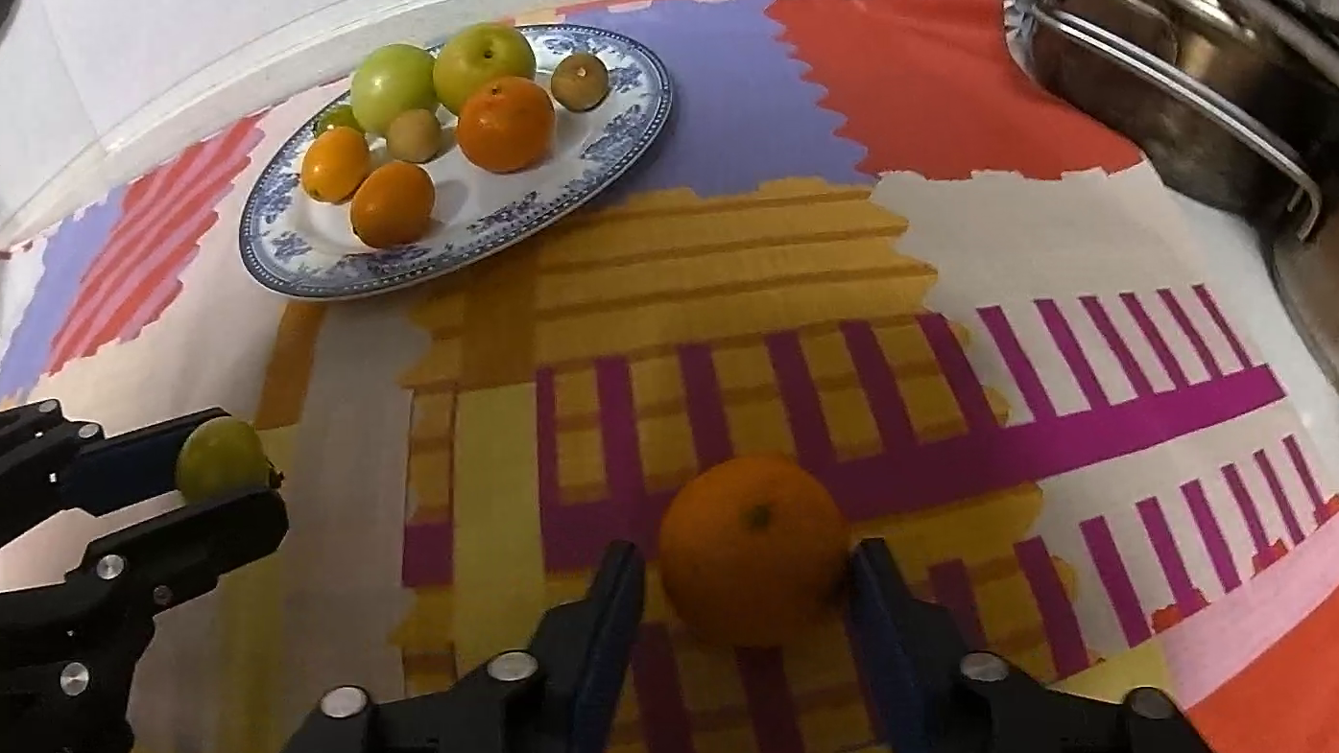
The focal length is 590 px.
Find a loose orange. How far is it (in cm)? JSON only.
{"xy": [753, 546], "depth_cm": 10.7}
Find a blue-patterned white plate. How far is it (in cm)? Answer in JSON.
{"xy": [585, 159], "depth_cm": 21.3}
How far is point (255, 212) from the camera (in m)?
0.201
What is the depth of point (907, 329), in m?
0.182
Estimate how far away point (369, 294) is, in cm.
17.1
